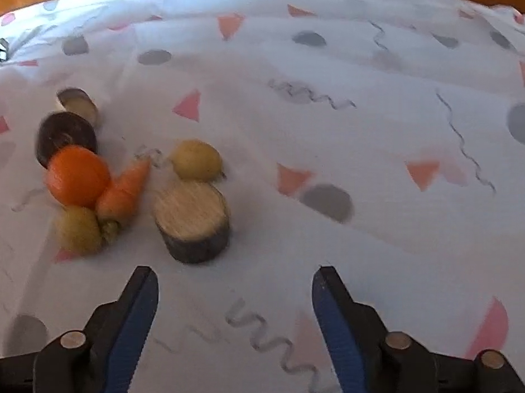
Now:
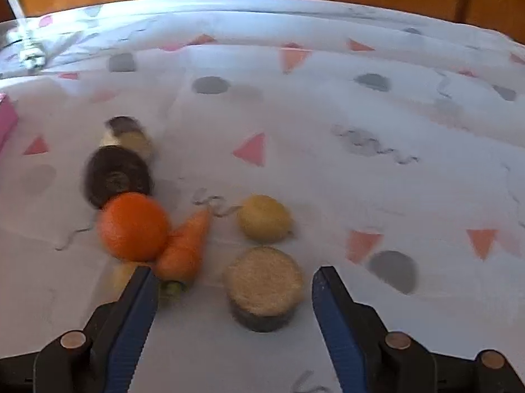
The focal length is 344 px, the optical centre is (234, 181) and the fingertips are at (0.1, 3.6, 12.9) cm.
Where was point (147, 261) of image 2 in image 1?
[87, 205]
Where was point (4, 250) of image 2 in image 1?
out of view
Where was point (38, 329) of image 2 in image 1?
out of view
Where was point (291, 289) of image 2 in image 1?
[215, 215]
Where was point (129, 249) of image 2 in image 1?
[69, 194]
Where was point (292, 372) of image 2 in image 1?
[225, 302]
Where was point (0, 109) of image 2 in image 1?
out of view
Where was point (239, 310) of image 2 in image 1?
[168, 239]
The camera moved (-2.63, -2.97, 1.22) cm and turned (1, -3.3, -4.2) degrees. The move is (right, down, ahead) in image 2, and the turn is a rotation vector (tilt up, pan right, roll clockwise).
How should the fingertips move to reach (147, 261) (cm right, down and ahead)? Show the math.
In image 1: (87, 205)
Lens distortion: small
With the camera's turn undone = (87, 205) rotated by (-1, 3.3, 4.2) degrees = (108, 201)
Parallax in y = 201 - 261 = -60 px
Pixels from centre = 201 - 181 = 20 px
Depth = (focal length * move down - pixels from centre * move ahead) / parallax = (344 * (-2.97) - 20 * 1.22) / (-60) = (-1021.68 - 24.4) / (-60) = -1046.08 / (-60) = 17.4 cm
Right of the camera: about -4.6 cm
Down from the camera: about 4.2 cm
Offset = (right, down, depth) - fingertips = (-4.6, 4.2, 17.4) - (0.1, 3.6, 12.9) = (-4.7, 0.6, 4.5) cm
Is that point where the fingertips would close? no
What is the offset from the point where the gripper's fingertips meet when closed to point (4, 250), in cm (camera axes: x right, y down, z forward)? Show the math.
In image 1: out of view, so can't triangulate
Depth: about 18.9 cm
Right of the camera: about -15.4 cm
Down from the camera: about 4.6 cm
Offset = (right, down, depth) - fingertips = (-15.4, 4.6, 18.9) - (0.1, 3.6, 12.9) = (-15.5, 1.0, 6.0) cm
Is that point where the fingertips would close? no
